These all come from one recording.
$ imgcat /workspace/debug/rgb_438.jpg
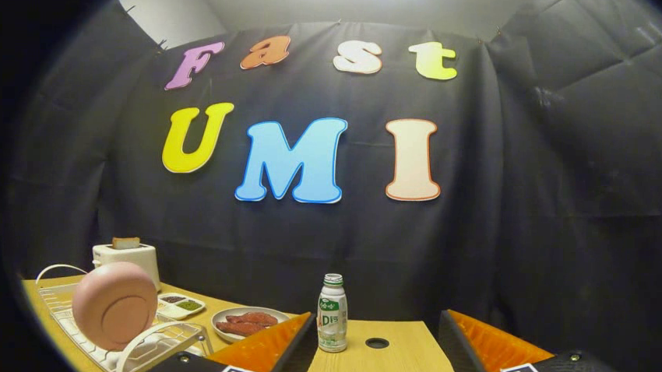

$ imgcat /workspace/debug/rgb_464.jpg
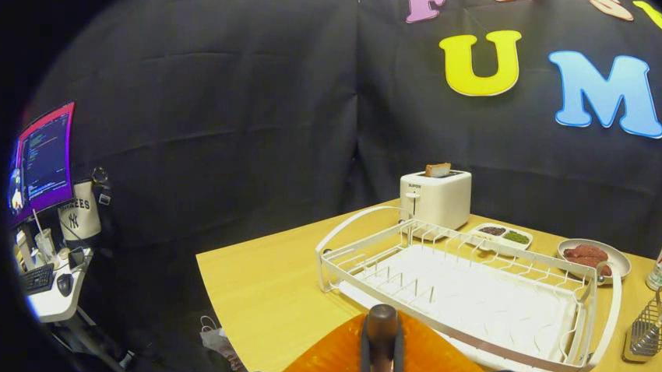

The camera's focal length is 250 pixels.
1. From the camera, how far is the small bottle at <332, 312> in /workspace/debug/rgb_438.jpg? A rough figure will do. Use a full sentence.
The estimated depth of the small bottle at <332, 312> in /workspace/debug/rgb_438.jpg from the camera is 44 centimeters.
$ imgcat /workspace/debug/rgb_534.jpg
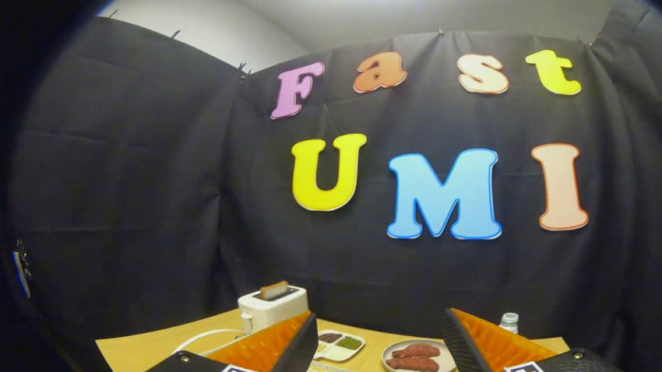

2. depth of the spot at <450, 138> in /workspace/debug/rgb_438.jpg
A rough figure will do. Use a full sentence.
The camera sees the spot at <450, 138> in /workspace/debug/rgb_438.jpg at a depth of 73 centimeters.
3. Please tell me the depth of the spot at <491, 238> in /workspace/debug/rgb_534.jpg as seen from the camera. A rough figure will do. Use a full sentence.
The spot at <491, 238> in /workspace/debug/rgb_534.jpg lies at roughly 60 centimeters from the camera.
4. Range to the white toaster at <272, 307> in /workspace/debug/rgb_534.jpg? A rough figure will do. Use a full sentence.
From where the picture was taken, the white toaster at <272, 307> in /workspace/debug/rgb_534.jpg is about 60 centimeters away.
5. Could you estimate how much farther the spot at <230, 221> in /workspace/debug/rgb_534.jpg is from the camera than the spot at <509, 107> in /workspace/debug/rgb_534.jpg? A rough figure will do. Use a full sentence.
How much farther the spot at <230, 221> in /workspace/debug/rgb_534.jpg is than the spot at <509, 107> in /workspace/debug/rgb_534.jpg from the camera: 50 centimeters.
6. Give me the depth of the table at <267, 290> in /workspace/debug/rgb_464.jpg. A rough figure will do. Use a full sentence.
Looking through the camera, the table at <267, 290> in /workspace/debug/rgb_464.jpg is about 37 centimeters away.
